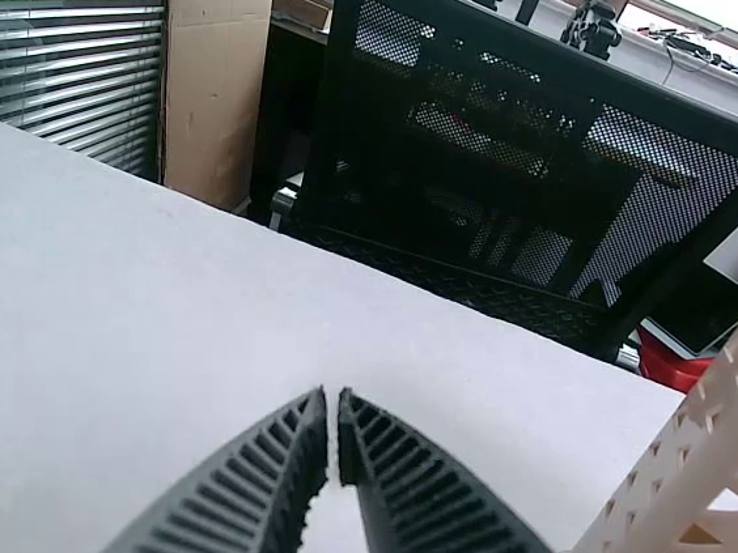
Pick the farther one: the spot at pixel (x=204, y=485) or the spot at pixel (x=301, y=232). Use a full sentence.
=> Of the spot at pixel (x=204, y=485) and the spot at pixel (x=301, y=232), the more distant from the viewpoint is the spot at pixel (x=301, y=232).
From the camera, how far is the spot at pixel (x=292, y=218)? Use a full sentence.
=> The spot at pixel (x=292, y=218) sits 727 millimeters from the camera.
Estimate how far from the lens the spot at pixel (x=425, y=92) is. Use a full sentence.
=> The depth at the spot at pixel (x=425, y=92) is 548 millimeters.
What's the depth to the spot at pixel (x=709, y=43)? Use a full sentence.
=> The depth of the spot at pixel (x=709, y=43) is 1842 millimeters.
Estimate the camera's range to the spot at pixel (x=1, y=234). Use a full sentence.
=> The picture puts the spot at pixel (x=1, y=234) at a depth of 314 millimeters.
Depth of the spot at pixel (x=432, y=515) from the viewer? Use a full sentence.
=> The spot at pixel (x=432, y=515) is at a depth of 92 millimeters.
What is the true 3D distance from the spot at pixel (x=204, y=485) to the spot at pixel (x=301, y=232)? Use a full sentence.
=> In the real scene, the spot at pixel (x=204, y=485) and the spot at pixel (x=301, y=232) are separated by 622 millimeters, point to point.
